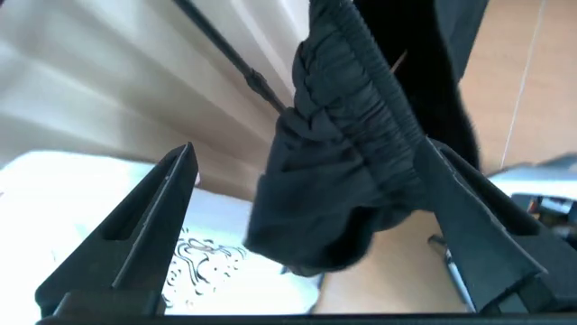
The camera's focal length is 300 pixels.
The surface at 240,297 is how far from the camera?
Roughly 60.2 cm.
The surface at 196,93 is how far from the camera?
Roughly 74.0 cm.
The surface at 543,107 is how far from the camera?
Roughly 104.4 cm.
The surface at 162,57 is how far from the camera?
Roughly 62.4 cm.
